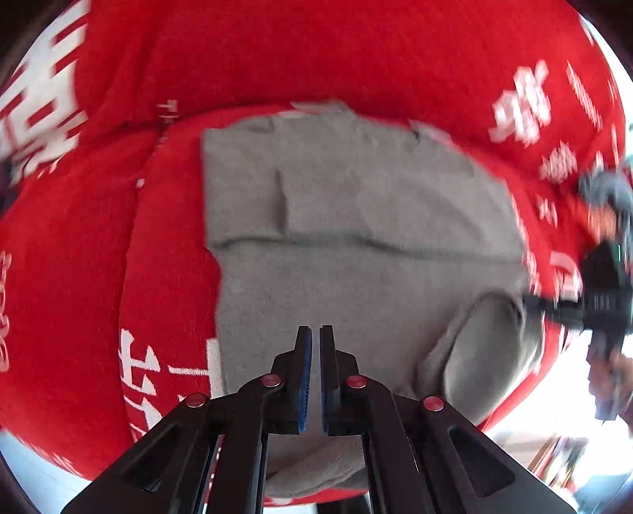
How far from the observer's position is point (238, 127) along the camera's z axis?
245 millimetres

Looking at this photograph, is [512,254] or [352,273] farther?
[512,254]

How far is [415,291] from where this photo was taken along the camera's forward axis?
21.8cm

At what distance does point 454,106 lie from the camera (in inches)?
11.48

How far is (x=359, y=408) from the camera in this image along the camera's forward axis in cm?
7.4

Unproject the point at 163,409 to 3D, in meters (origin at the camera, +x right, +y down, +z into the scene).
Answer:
(-0.134, 0.122, 0.155)

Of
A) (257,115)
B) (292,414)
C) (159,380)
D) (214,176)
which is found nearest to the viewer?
(292,414)

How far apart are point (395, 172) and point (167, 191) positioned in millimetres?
262

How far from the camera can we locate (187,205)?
220 mm

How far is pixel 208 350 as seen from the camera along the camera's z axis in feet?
0.576

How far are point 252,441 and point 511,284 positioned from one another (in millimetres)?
348

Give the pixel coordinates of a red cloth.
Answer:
(297, 51)

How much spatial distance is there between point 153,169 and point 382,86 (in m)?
0.328

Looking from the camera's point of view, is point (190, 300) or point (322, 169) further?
point (322, 169)

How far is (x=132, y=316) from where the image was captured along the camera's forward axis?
0.587 ft

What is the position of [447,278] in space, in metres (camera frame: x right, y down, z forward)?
(0.138, 0.010, 0.232)

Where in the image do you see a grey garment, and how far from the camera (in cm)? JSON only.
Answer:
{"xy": [356, 221], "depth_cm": 22.2}

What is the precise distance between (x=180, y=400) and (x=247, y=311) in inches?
3.98

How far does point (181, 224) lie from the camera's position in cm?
21.2
